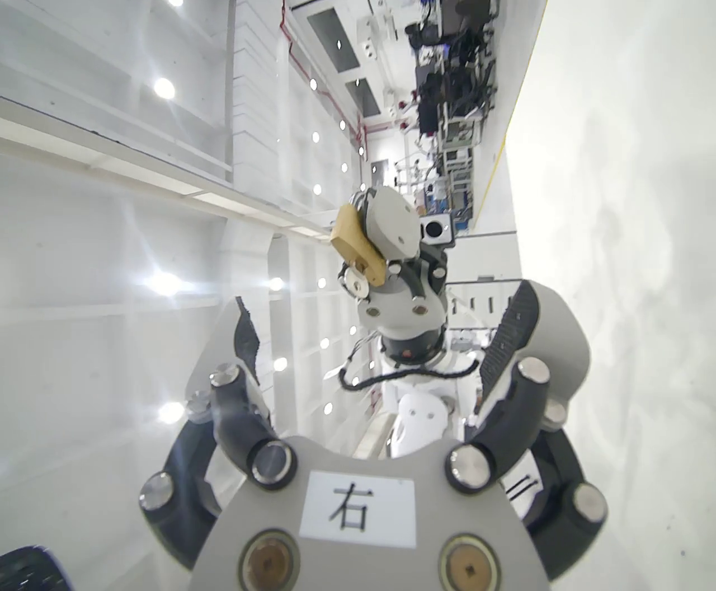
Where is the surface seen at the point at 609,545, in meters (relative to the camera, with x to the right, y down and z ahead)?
(0.275, 0.298, 0.266)

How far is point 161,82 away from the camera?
12.874ft

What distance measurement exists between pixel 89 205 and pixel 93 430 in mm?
2899

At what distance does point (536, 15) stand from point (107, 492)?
272.40 inches

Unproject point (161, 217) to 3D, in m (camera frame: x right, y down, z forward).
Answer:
(-3.119, -1.008, 3.886)

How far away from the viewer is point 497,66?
138.31 inches

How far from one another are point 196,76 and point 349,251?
6435 millimetres

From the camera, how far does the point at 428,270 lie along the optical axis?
198 mm

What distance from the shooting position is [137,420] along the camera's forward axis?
3.453 meters

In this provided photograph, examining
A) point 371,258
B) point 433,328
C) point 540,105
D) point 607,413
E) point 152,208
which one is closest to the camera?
point 371,258

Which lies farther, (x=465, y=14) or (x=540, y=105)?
(x=465, y=14)

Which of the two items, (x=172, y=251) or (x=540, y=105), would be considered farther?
(x=172, y=251)

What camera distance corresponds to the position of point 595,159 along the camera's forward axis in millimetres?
246

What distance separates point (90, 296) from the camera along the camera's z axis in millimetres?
3170

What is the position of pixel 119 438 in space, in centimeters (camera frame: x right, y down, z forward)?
(-332.5, 207.2, 325.9)

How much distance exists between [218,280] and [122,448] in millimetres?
2731

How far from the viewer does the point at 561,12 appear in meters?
0.253

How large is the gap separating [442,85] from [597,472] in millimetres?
4949

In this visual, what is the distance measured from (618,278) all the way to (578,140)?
0.152 m

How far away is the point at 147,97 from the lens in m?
3.782

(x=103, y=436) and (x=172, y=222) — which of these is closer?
(x=103, y=436)

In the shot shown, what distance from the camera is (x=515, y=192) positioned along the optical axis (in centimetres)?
52.4

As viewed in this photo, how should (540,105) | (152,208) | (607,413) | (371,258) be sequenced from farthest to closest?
1. (152,208)
2. (540,105)
3. (607,413)
4. (371,258)
